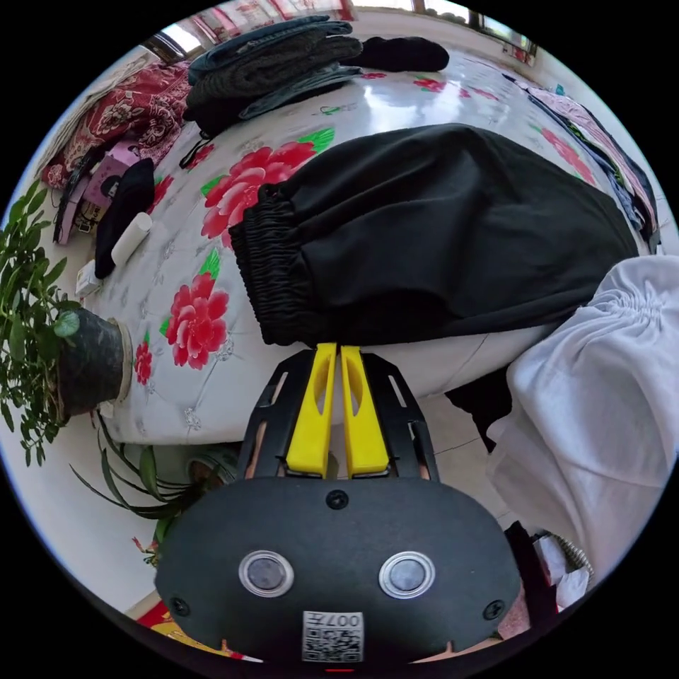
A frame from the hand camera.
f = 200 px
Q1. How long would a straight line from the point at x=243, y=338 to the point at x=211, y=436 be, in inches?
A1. 6.7 inches.

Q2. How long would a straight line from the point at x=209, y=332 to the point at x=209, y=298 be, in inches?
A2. 2.0 inches.

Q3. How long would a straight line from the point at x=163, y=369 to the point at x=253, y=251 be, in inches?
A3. 11.3 inches.

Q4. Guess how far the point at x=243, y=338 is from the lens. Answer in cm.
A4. 23.4 centimeters.

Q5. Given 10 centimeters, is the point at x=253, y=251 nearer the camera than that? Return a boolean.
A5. False

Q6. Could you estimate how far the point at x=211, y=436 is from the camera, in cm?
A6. 25.1 centimeters.

